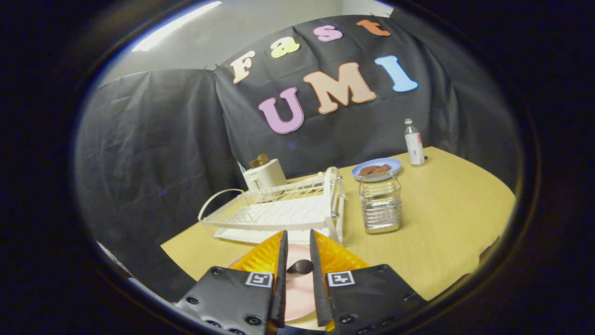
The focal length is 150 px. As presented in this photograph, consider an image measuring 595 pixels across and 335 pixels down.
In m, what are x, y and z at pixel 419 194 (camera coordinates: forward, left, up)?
(0.297, -0.298, -0.060)

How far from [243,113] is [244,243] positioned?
96.0cm

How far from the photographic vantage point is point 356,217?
0.315m

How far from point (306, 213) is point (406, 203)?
0.898ft

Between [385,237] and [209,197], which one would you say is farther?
[209,197]

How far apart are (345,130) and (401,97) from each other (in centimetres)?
41.7

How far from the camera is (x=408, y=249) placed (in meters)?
0.158

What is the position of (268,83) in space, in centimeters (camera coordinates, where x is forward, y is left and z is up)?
(83.7, 22.2, 70.0)

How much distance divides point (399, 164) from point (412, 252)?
0.446 meters

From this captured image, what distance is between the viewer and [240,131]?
0.998 metres

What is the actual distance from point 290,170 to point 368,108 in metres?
0.647

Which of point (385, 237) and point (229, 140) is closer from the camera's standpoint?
point (385, 237)

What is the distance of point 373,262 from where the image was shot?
0.542 ft

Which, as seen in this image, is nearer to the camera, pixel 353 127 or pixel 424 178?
pixel 424 178

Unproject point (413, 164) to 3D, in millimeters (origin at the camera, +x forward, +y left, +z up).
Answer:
(454, -414, 41)

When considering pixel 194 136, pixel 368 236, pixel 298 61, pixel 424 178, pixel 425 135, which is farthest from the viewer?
pixel 194 136

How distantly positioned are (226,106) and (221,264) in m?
1.154

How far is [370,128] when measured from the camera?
0.735 metres

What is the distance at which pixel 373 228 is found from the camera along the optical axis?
9.08 inches

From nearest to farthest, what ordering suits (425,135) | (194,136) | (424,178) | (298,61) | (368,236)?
(368,236) < (424,178) < (425,135) < (298,61) < (194,136)

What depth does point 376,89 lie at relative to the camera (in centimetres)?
64.1

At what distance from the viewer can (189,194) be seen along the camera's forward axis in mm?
782

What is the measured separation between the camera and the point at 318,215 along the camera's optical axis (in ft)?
1.291
